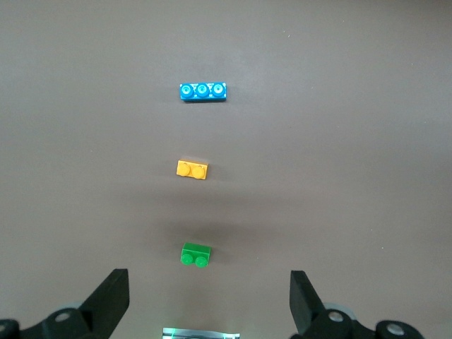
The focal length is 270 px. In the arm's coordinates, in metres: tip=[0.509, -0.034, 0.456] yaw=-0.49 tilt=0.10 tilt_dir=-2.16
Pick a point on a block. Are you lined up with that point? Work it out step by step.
Block: pixel (200, 91)
Spot straight below the gripper: (225, 160)
Error right in the image ≈ -0.046 m
Error up in the image ≈ 0.149 m
Image right, in the arm's axes = (cos(yaw), sin(yaw)) = (cos(-0.49), sin(-0.49)) = (0.882, -0.471)
Image up, in the arm's axes = (-sin(yaw), cos(yaw)) = (0.471, 0.882)
Move = error right · image right + error up · image up = -0.046 · (0.882, -0.471) + 0.149 · (0.471, 0.882) = (0.030, 0.153) m
Goal = tip + move = (0.509, -0.034) + (0.030, 0.153) = (0.539, 0.119) m
Length of the move = √(0.030² + 0.153²) = 0.156 m
Lined up (within 0.02 m)? 0.156 ≥ 0.02, so no
